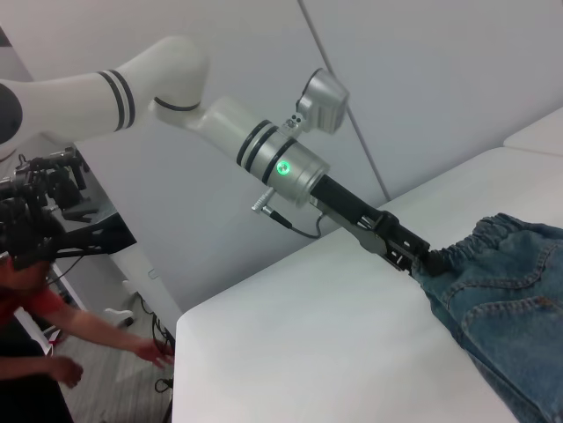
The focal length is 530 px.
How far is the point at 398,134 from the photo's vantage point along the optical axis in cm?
85.8

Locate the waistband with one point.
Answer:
[493,237]

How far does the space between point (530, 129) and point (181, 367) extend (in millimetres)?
649

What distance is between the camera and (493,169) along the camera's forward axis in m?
0.79

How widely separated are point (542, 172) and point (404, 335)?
332 mm

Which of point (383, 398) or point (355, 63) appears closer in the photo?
point (383, 398)

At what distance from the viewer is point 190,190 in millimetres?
834

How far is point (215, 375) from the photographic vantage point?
62.6 cm

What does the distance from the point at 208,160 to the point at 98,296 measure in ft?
7.98

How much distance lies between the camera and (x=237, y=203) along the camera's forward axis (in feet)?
2.80

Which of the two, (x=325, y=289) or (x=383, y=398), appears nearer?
(x=383, y=398)

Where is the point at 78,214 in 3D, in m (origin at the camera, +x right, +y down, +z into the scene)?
(-0.690, 0.006, 1.775)

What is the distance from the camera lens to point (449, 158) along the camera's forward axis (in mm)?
884

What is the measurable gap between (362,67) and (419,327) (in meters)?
0.45

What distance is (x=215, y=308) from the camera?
2.663 ft

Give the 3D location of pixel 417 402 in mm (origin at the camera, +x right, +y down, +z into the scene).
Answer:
(104, 151, 430)

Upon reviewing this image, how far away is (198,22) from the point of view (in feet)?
2.50
